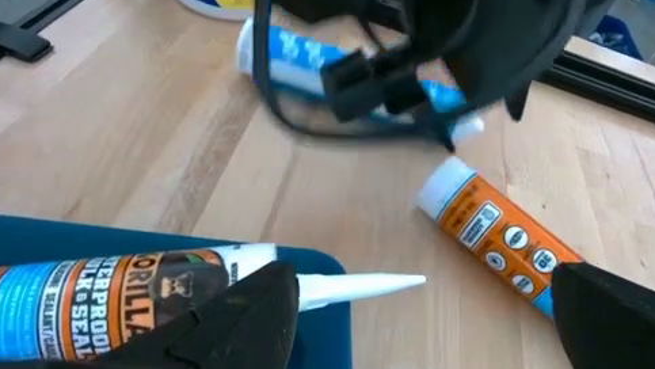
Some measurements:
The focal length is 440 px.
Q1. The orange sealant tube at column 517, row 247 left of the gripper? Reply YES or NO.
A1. NO

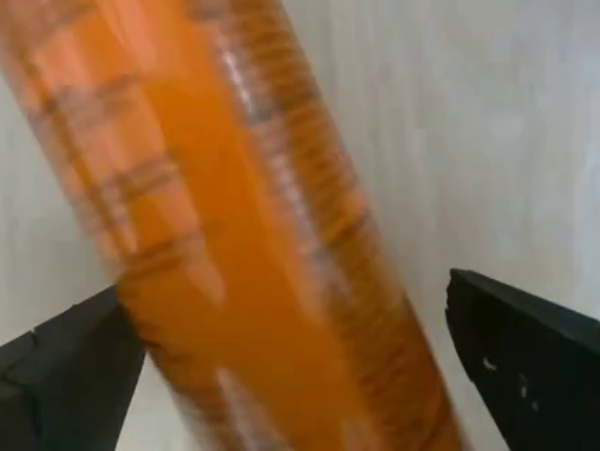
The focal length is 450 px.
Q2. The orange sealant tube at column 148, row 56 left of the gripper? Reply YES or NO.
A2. YES

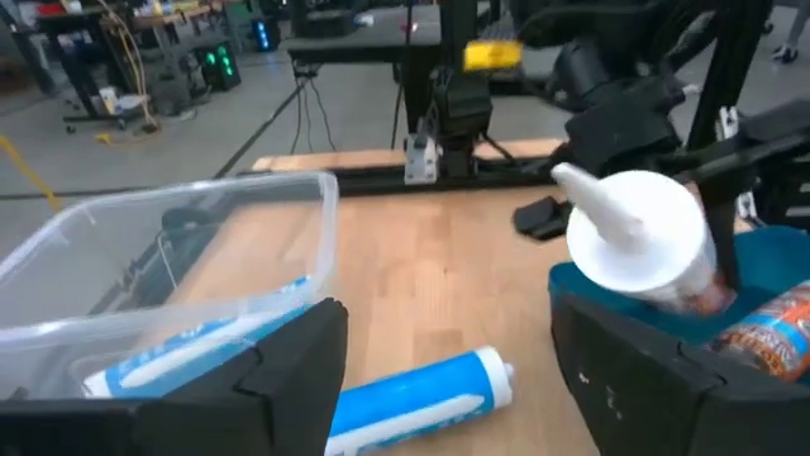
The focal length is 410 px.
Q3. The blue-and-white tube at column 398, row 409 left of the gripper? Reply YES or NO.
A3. YES

